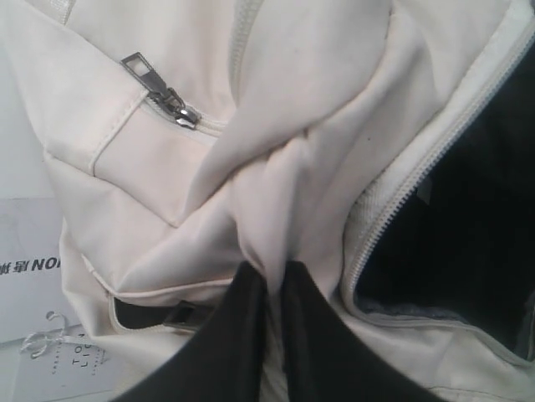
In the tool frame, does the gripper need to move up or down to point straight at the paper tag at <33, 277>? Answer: down
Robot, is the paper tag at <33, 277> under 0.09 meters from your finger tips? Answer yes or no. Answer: no
